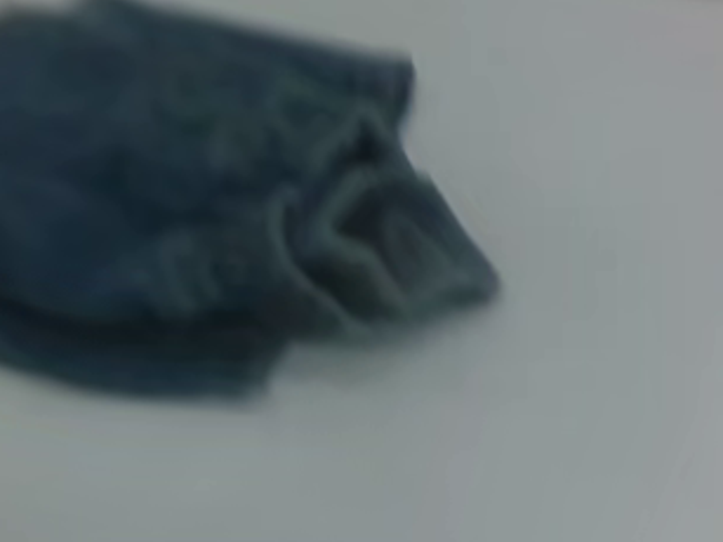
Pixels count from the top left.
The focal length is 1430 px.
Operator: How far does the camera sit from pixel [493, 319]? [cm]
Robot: Approximately 64.5 centimeters.
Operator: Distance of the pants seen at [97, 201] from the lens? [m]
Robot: Approximately 0.637 meters.
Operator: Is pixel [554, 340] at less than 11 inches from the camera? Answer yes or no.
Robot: No.
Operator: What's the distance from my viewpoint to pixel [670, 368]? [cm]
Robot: Approximately 62.6 centimeters.
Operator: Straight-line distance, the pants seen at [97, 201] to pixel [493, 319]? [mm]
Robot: Approximately 184 millimeters.
